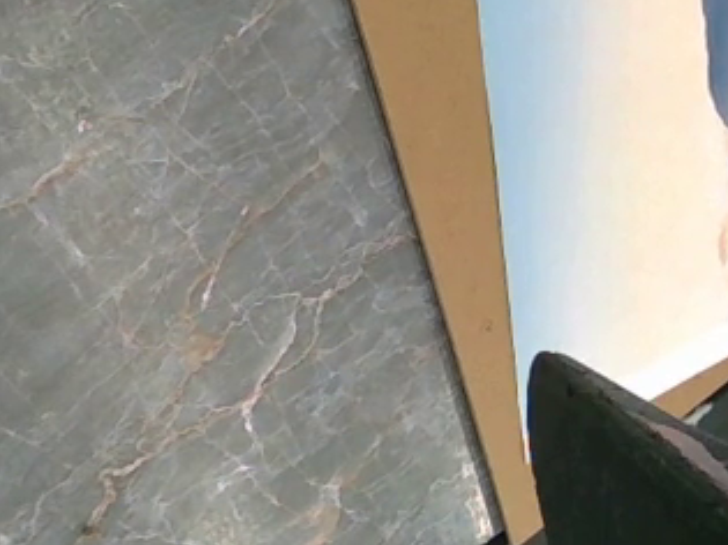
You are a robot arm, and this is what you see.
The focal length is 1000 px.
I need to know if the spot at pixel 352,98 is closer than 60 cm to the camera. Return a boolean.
True
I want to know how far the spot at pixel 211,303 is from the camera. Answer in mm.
293 mm.
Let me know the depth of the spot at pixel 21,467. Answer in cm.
27.2 cm.
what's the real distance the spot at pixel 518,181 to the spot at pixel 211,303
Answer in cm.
11.6 cm.
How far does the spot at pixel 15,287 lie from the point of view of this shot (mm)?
257 mm.
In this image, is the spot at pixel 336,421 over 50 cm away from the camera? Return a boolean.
False
